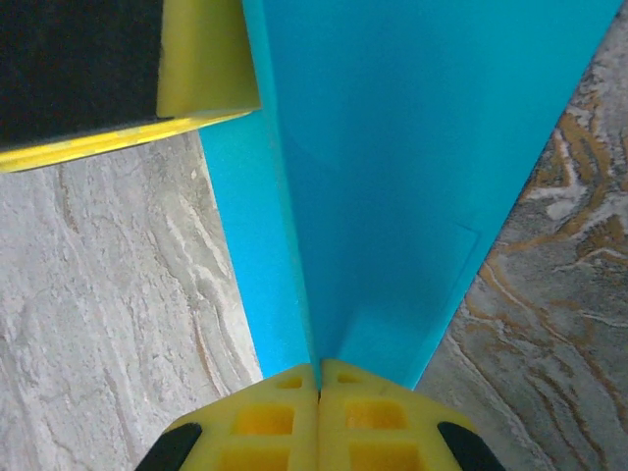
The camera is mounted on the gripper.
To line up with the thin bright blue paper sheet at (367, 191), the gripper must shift right.
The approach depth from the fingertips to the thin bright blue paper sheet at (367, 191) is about 0.6 inches.
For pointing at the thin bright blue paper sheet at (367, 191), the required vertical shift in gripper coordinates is up.
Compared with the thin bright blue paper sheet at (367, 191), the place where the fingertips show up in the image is lower.
